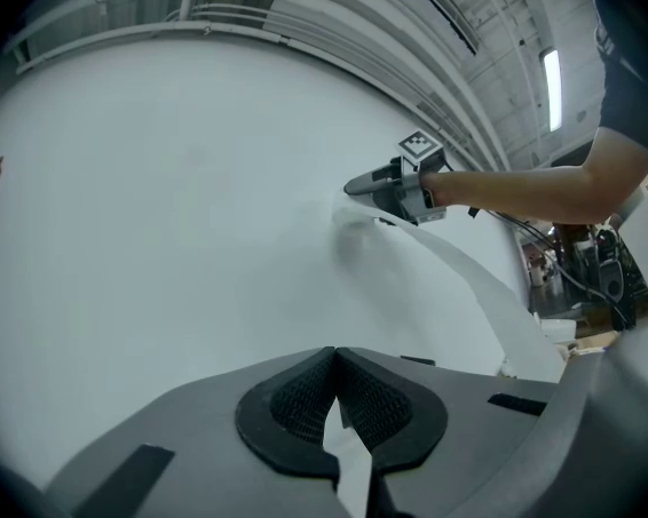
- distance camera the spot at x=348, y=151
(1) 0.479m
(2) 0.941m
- (1)
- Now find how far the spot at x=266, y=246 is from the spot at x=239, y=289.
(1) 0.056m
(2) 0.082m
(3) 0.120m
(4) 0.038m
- (2)
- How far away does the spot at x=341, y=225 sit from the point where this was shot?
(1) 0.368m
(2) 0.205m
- (1)
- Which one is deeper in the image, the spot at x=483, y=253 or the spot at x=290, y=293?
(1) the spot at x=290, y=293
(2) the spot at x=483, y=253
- (2)
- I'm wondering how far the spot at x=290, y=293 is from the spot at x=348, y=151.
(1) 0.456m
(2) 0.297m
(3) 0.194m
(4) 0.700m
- (1)
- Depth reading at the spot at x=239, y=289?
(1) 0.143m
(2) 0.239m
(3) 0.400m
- (2)
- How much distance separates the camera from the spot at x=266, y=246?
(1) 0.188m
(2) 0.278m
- (2)
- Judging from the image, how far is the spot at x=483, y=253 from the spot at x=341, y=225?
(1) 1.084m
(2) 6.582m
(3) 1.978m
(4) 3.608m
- (1)
